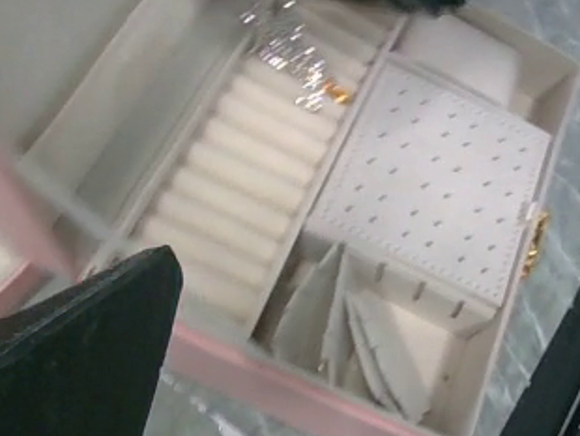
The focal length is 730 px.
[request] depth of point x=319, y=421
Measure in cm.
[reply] 34 centimeters
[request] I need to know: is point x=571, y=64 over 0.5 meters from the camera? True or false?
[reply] false
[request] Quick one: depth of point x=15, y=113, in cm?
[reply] 24 centimeters
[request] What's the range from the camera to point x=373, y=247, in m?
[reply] 0.33 meters
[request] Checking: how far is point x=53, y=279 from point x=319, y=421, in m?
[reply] 0.15 meters
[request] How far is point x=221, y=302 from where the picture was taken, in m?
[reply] 0.31 meters
